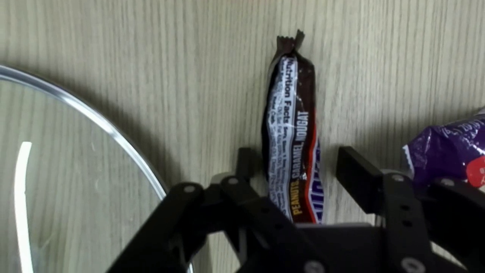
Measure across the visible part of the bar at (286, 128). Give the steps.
True size: about 2.9 cm
Opposite edges: (261, 130), (316, 126)
Size in the image = sqrt((316 - 261)^2 + (130 - 126)^2) = 55 px
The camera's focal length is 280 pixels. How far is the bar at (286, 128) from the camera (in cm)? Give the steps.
Distance from the camera = focal length * true size / size in the image = 280 * 2.9 / 55 = 14.8 cm
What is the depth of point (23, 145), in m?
0.169
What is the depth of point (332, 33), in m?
0.161
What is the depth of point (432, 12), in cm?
15.9
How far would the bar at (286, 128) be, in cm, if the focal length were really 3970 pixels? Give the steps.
Distance from the camera = focal length * true size / size in the image = 3970 * 2.9 / 55 = 209.3 cm
